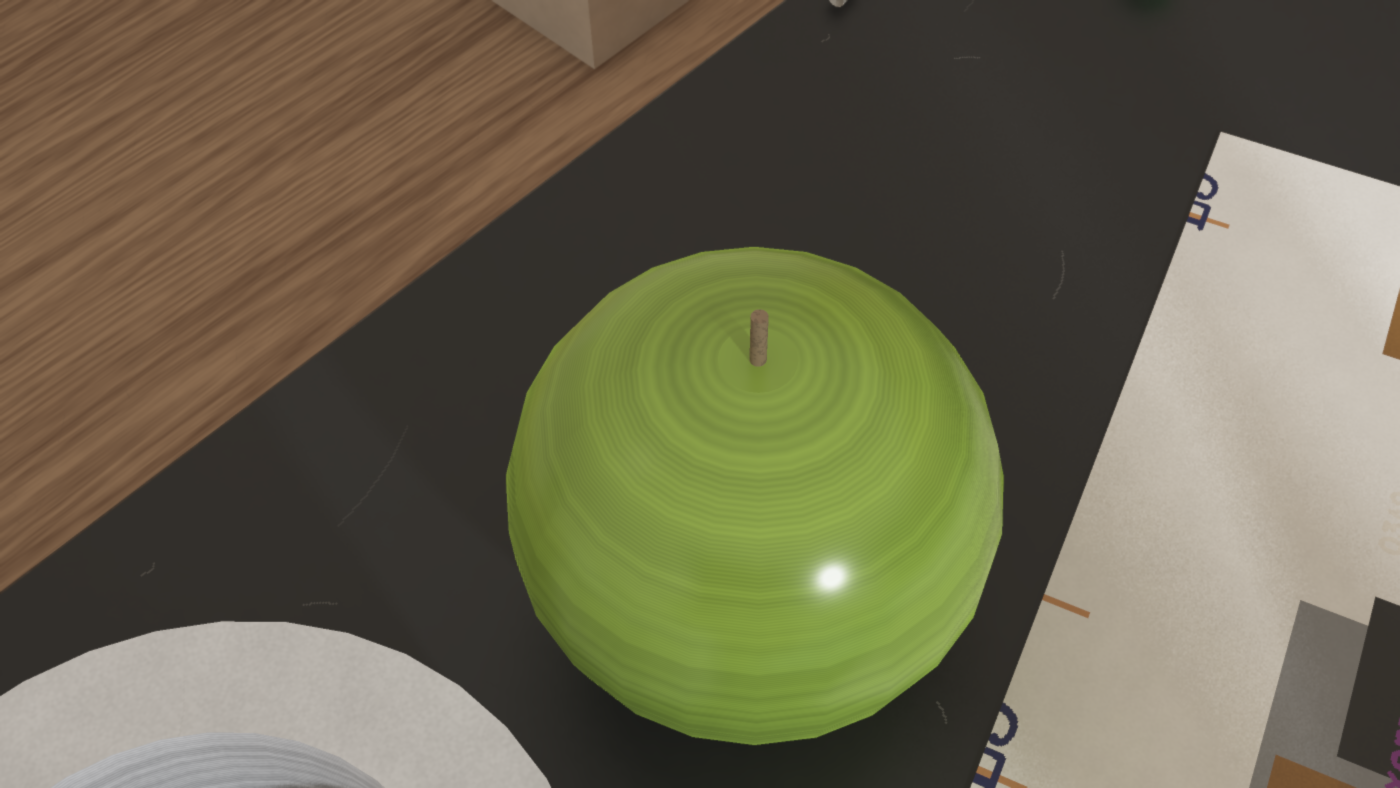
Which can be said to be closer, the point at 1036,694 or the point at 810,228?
the point at 1036,694

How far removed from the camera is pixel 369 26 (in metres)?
1.708

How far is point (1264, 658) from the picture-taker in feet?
0.864

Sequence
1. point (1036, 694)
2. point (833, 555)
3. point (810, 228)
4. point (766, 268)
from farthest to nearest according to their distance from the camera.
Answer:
1. point (810, 228)
2. point (1036, 694)
3. point (766, 268)
4. point (833, 555)

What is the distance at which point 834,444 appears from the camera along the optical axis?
0.206m

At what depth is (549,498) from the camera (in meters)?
0.217

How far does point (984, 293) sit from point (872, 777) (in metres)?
0.110

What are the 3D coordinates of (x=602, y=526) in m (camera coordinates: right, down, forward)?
(-0.014, 0.019, 0.209)

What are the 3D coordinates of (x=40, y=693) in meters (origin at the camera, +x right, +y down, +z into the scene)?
(-0.095, 0.043, 0.212)

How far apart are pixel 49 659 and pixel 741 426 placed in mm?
145

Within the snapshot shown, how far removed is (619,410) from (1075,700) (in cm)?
10.5

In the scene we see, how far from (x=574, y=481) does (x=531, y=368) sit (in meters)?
0.093

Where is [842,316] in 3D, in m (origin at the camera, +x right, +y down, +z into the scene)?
(0.021, -0.012, 0.218)

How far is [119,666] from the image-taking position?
214 millimetres

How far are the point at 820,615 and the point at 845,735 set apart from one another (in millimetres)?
60

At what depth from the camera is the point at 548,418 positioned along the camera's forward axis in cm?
22.1

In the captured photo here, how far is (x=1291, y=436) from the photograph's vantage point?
11.42 inches

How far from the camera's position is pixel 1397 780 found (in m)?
0.250

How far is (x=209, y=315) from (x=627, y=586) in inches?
53.28

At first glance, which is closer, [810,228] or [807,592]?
[807,592]

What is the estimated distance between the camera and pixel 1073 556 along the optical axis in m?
0.276

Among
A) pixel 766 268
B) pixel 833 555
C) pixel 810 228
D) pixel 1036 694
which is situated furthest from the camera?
pixel 810 228
